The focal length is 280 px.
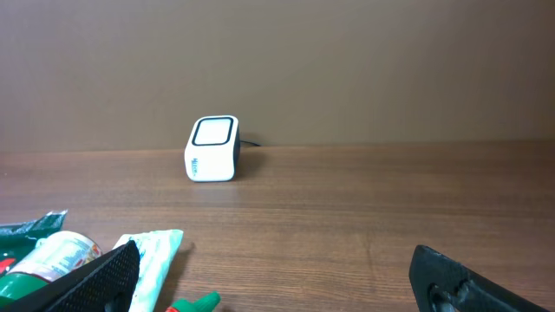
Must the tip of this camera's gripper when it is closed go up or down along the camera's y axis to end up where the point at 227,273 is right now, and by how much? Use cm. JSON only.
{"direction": "down", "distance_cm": 10.2}

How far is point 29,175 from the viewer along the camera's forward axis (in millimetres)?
600

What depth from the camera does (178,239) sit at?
1.141ft

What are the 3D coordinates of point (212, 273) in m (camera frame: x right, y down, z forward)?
(-0.072, 0.137, 0.326)

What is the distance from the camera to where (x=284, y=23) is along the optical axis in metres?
0.529

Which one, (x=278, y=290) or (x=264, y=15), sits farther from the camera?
(x=264, y=15)

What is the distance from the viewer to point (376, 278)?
0.988ft

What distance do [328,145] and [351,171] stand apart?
12.4cm

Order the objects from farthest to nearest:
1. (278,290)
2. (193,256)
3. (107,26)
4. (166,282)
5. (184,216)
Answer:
(107,26)
(184,216)
(193,256)
(166,282)
(278,290)

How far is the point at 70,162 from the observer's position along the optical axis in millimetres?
646

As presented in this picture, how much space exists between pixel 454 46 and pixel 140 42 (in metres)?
0.614

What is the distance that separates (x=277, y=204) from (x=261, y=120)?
0.787 ft

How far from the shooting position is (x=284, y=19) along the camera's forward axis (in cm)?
52.6

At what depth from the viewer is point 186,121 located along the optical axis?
643 mm

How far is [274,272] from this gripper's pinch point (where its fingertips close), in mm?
246

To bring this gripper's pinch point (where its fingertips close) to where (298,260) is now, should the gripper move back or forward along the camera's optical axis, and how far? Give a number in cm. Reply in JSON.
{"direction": "forward", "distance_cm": 23.9}

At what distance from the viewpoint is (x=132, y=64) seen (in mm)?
597

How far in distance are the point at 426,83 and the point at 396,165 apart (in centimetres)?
17.7

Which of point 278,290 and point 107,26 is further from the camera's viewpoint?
point 107,26

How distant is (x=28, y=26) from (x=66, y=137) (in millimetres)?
251

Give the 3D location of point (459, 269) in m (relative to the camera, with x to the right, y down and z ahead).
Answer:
(0.048, 0.030, 0.073)

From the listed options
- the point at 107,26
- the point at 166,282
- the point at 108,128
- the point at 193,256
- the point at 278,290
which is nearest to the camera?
the point at 278,290

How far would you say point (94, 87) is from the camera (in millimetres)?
630

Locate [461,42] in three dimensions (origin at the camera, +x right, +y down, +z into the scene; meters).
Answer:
(0.343, -0.206, 0.511)

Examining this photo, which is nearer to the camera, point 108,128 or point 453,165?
point 453,165

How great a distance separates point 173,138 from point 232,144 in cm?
23.0

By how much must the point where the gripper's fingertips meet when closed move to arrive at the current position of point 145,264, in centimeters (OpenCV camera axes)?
(-14.3, 8.7, 21.5)
